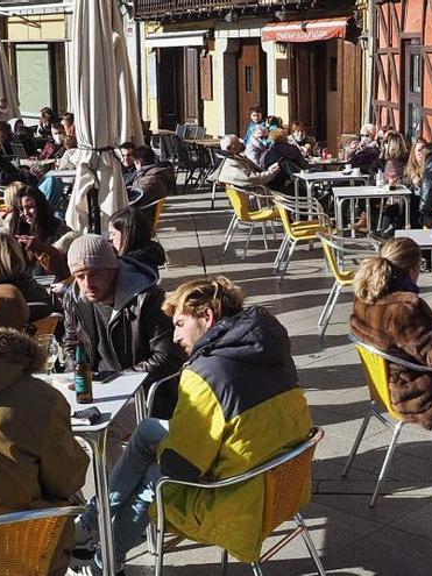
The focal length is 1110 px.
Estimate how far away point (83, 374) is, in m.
4.566
